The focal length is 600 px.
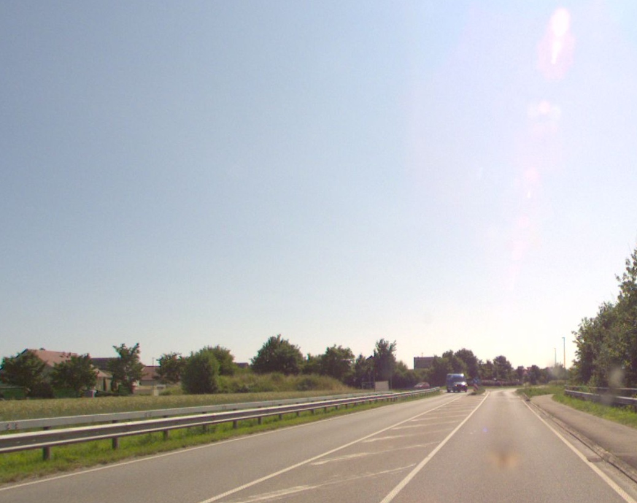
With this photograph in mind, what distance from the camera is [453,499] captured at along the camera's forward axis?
718cm

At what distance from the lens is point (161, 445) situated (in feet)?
49.8

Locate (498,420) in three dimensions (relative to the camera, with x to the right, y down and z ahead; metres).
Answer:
(7.10, 6.56, 22.67)

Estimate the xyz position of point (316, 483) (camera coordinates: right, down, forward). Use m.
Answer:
(-0.07, 3.51, 9.17)

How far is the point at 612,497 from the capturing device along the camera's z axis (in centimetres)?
663

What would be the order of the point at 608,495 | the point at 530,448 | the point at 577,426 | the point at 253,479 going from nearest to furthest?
the point at 608,495
the point at 253,479
the point at 530,448
the point at 577,426

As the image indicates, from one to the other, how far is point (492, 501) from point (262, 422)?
15682 mm

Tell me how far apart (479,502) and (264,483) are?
373cm

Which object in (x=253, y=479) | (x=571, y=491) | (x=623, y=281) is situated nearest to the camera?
(x=571, y=491)

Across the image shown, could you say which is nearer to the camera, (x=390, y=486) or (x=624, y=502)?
(x=624, y=502)

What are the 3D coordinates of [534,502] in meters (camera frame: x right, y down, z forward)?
(2.58, 3.00, 6.63)

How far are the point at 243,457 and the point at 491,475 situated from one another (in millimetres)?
6035

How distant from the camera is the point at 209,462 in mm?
12164

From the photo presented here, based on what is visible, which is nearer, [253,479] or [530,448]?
[253,479]

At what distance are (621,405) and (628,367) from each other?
182cm

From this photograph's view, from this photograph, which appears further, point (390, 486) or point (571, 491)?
point (390, 486)

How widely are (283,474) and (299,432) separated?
31.9 ft

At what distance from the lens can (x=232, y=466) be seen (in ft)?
37.8

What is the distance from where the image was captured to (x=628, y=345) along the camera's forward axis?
27321 millimetres

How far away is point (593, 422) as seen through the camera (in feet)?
60.1

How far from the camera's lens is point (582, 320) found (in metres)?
46.0

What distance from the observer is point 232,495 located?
8.45 m

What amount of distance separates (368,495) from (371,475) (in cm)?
183
